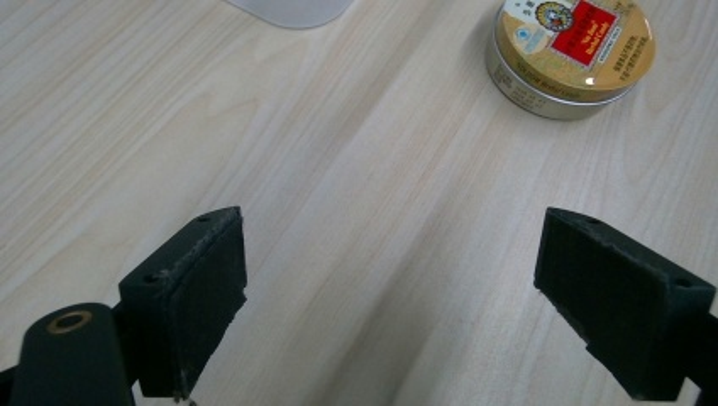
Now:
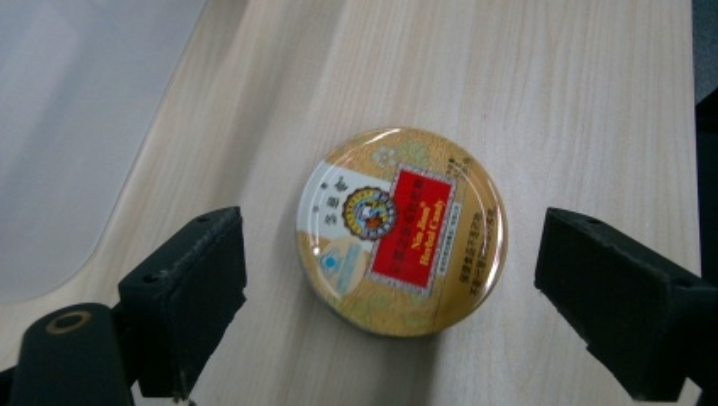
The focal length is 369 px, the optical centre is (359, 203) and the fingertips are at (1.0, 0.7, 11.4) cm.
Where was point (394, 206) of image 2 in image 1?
[572, 17]
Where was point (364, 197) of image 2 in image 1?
[552, 7]
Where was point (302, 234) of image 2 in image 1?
[506, 14]
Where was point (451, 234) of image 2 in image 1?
[611, 43]
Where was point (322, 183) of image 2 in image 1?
out of view
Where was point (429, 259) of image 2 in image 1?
[592, 52]
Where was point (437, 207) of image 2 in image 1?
[603, 26]
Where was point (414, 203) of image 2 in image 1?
[587, 19]
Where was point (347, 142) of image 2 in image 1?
out of view
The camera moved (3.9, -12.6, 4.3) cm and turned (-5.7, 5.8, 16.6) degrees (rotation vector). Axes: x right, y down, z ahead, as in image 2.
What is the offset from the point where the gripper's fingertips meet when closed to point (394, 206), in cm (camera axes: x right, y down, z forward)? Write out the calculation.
In image 1: (572, 17)
Lens distortion: small
Corrected for the turn = (572, 17) rotated by (5.7, -5.8, -16.6) degrees = (470, -72)
Shift in y = -72 − 206 = -278 px
Pixels from centre = -72 − 203 = -275 px
Depth = (focal length × move down − pixels from centre × move ahead) / shift = (369 × (-12.6) − (-275) × 4.3) / (-278) = (-4649.4 − (-1182.5)) / (-278) = -3466.9 / (-278) = 12.5 cm
Right of the camera = (x − centre x) × depth / focal length = (394 − 359) × 12.5 / 369 = 1.2 cm
Down from the camera = (y − centre y) × depth / focal length = (206 − 203) × 12.5 / 369 = 0.1 cm
From the fingertips = (right, down, depth) − fingertips = (1.2, 0.1, 12.5) − (1.0, 0.7, 11.4) = (0.2, -0.6, 1.1) cm
Between the fingers? maybe
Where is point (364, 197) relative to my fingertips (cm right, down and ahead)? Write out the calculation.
In image 1: (552, 7)
Lens distortion: small
Corrected for the turn = (552, 7) rotated by (5.7, -5.8, -16.6) degrees = (448, -78)
Shift in y = -78 − 197 = -275 px
Pixels from centre = -78 − 203 = -281 px
Depth = (focal length × move down − pixels from centre × move ahead) / shift = (369 × (-12.6) − (-281) × 4.3) / (-275) = (-4649.4 − (-1208.3)) / (-275) = -3441.1 / (-275) = 12.5 cm
Right of the camera = (x − centre x) × depth / focal length = (364 − 359) × 12.5 / 369 = 0.2 cm
Down from the camera = (y − centre y) × depth / focal length = (197 − 203) × 12.5 / 369 = -0.2 cm
From the fingertips = (right, down, depth) − fingertips = (0.2, -0.2, 12.5) − (1.0, 0.7, 11.4) = (-0.8, -0.9, 1.1) cm
Between the fingers? maybe
